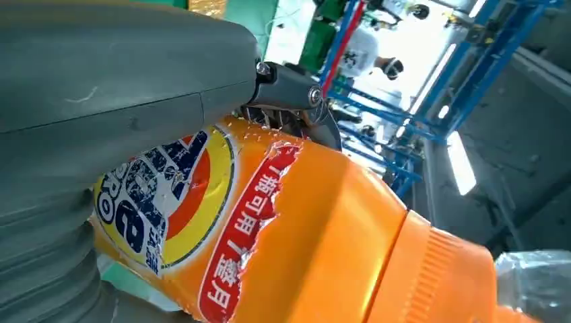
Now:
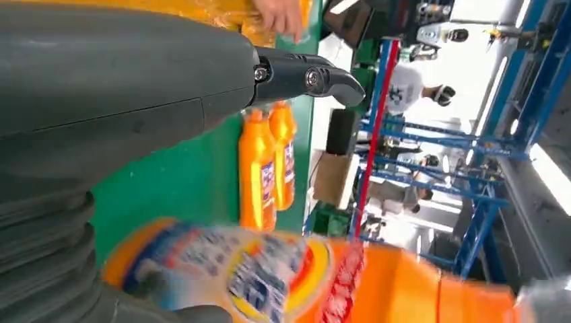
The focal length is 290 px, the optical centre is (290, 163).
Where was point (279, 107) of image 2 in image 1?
hidden
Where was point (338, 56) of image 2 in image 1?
[301, 8]
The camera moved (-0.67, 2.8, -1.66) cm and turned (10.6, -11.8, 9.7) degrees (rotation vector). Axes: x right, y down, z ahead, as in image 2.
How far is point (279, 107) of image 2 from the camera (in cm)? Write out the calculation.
Same point in image 1: hidden, so can't triangulate
Estimated depth ≈ 65.8 cm
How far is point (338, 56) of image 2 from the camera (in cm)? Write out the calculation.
Same point in image 1: (301, 8)
Lens distortion: small
Without the rotation = (301, 8) rotated by (-10.6, 11.8, -9.7) degrees = (338, 65)
Parallax in y = 65 - 56 = 9 px, too small to triangulate
Estimated depth ≈ 116.4 cm
